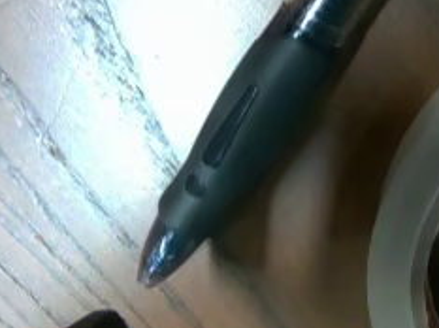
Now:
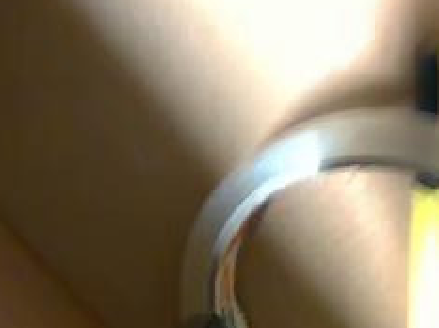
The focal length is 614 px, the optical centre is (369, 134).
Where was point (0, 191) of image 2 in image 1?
out of view
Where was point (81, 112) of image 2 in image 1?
out of view
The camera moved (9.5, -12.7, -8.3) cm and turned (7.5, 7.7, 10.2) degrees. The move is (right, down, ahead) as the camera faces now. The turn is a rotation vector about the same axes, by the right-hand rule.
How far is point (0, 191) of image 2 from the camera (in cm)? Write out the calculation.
Same point in image 1: out of view, so can't triangulate
Depth ~ 14.7 cm
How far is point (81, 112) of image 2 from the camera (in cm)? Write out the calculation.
Same point in image 1: out of view, so can't triangulate
Depth ~ 14.3 cm
